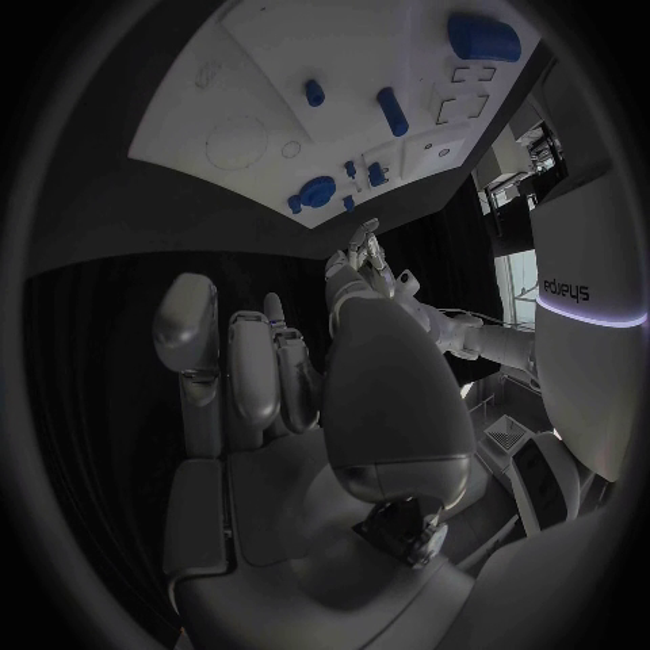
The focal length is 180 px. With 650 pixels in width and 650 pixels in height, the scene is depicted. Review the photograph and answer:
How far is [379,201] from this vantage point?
0.395 m

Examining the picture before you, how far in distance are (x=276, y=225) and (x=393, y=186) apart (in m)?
0.252

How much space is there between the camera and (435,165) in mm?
256

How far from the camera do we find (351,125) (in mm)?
139

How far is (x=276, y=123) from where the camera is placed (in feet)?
0.419

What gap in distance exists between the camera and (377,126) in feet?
0.527

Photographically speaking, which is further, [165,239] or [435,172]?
[435,172]

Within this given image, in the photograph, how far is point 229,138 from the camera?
0.121 meters

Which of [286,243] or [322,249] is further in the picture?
[322,249]

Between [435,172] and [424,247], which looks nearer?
[435,172]

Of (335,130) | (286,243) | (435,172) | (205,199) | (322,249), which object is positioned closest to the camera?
(335,130)

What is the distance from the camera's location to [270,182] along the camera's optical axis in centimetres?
20.8

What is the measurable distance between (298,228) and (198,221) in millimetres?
234

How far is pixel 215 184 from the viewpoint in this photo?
0.557 feet

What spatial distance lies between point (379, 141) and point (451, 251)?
149.9 centimetres

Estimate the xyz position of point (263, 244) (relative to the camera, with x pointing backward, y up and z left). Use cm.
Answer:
(-41.0, 15.3, 13.5)

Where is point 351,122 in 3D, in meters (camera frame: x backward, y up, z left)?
(-0.136, 0.159, -0.031)

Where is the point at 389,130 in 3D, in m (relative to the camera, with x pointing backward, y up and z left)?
(-0.169, 0.194, -0.087)

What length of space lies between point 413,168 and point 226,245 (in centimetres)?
37.9

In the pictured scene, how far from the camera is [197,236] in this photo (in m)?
0.246

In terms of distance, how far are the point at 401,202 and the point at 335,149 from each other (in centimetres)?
33.7

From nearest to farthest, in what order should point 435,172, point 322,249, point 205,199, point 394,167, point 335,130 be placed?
1. point 335,130
2. point 205,199
3. point 394,167
4. point 435,172
5. point 322,249

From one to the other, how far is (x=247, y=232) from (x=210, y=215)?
0.336ft
